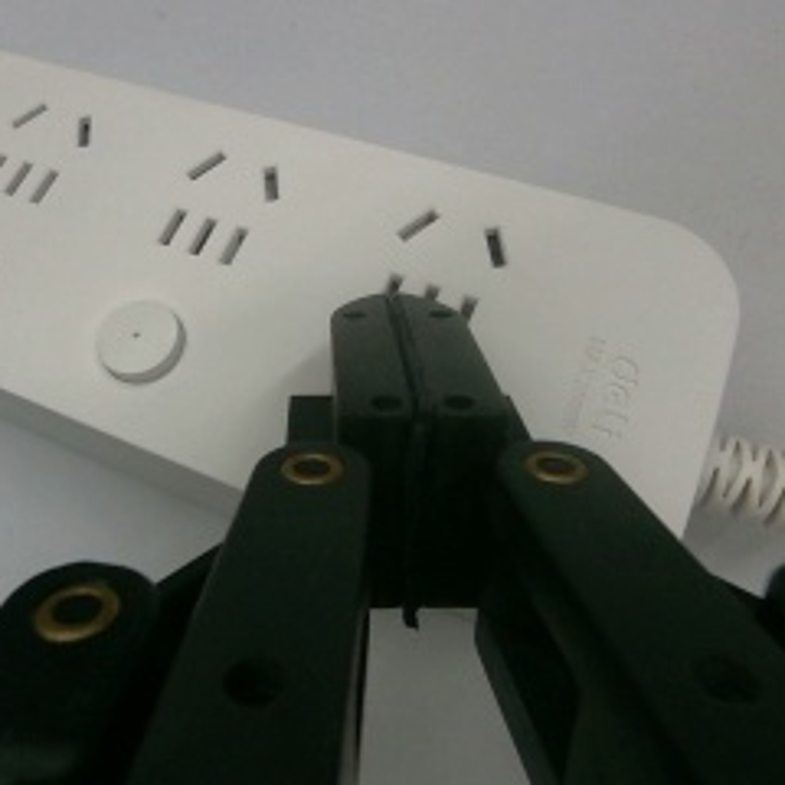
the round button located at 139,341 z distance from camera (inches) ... 4.7
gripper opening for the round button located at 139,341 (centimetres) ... 1.5
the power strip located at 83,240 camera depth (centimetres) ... 13.2
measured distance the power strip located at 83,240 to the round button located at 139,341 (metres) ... 0.028
